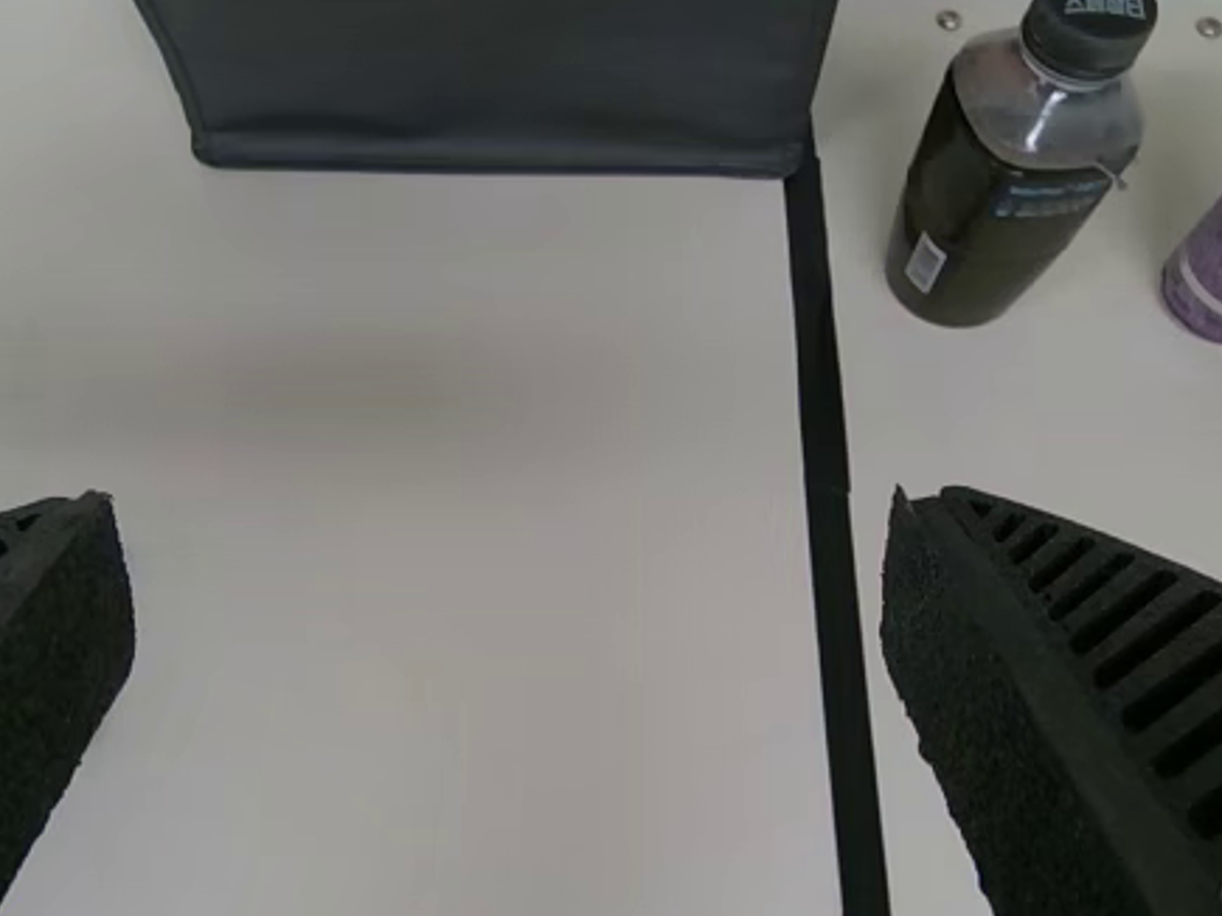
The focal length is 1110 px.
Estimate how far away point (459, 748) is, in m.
0.428
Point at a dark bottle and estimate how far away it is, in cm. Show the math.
Location: (1029, 136)
Edges: (946, 84), (1100, 201)
Size in pixels = sqrt((1100 - 946)**2 + (201 - 84)**2) = 193 px
Real size ~ 7.3 cm
Distance from the camera = focal length * real size / size in pixels = 1110 * 7.3 / 193 = 42.0 cm
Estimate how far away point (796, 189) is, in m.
0.543
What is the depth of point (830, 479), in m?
0.477
